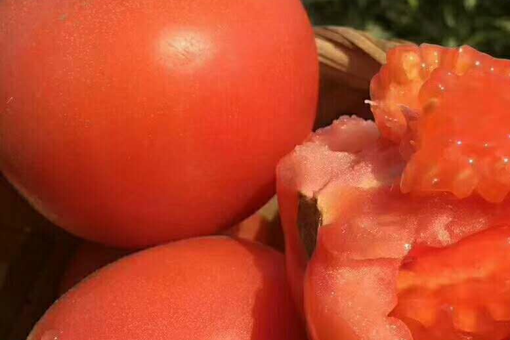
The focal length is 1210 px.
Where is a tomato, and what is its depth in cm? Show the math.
Pixel: (109, 254)
Edge pixels: (65, 269), (279, 222)
Size in the image = sqrt((279 - 65)**2 + (269 - 222)**2) = 219 px
True size ~ 5.3 cm
Distance = focal length * true size / size in the image = 1210 * 5.3 / 219 = 29.3 cm
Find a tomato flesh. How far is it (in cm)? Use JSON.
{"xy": [488, 130], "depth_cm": 21.3}
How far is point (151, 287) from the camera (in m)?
0.236
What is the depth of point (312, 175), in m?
0.236
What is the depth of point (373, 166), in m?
0.233
